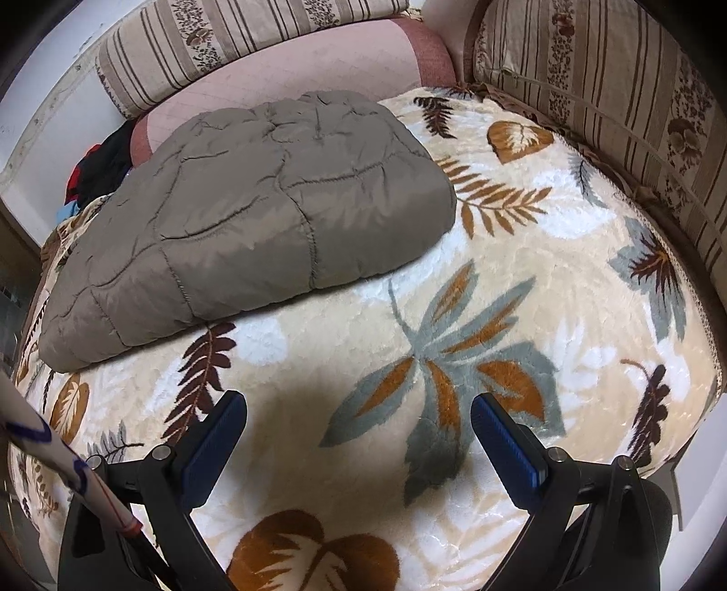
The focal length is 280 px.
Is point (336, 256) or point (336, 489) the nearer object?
point (336, 489)

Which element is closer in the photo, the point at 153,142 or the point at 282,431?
the point at 282,431

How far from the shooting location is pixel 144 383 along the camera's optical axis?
20.6 cm

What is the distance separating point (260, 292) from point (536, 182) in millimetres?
306

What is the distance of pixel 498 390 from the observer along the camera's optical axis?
15.0 centimetres

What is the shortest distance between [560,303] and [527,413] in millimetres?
85

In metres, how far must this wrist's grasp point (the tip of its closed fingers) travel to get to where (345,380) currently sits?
0.052

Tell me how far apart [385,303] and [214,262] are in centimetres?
12.7

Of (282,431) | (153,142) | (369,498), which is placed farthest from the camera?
(153,142)

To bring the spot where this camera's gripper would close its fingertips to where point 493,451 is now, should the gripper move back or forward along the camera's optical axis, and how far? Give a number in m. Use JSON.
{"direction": "back", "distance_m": 0.043}

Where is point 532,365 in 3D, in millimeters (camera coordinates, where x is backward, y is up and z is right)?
(-150, -33, 110)

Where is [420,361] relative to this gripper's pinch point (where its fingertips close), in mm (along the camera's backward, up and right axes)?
(-45, 6, 38)

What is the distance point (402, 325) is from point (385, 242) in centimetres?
5.8

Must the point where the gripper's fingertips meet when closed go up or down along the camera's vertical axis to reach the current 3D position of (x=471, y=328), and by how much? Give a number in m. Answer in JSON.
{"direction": "up", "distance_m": 0.027}

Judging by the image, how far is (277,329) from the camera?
0.213 metres

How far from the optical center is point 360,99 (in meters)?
0.249

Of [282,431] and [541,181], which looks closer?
[282,431]

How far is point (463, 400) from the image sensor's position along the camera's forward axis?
15.4 centimetres

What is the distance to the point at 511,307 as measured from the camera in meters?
0.174

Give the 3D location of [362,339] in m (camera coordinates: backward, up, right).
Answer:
(-0.194, -0.018, 0.002)

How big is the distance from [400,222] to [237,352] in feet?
0.518

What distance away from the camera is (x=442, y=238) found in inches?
8.86

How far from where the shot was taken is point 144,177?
0.206m

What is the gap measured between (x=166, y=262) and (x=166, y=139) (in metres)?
0.240

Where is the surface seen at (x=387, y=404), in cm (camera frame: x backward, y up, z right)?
(-16.5, -5.6, 1.8)

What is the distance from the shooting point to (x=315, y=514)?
135 millimetres

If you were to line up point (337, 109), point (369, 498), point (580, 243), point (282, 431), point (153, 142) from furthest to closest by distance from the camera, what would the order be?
point (153, 142), point (337, 109), point (580, 243), point (282, 431), point (369, 498)
